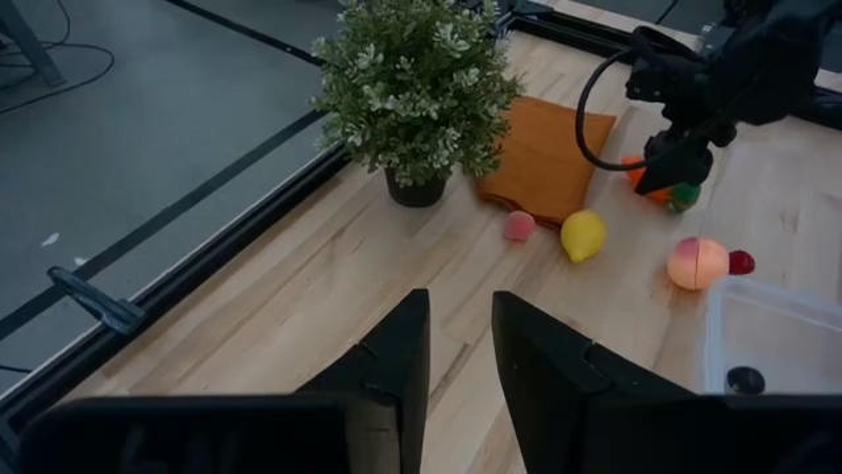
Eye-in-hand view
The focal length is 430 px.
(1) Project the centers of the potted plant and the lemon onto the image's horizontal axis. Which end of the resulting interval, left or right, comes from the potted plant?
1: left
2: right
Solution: 1
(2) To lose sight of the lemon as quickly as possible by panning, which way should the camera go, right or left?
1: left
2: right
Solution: 1
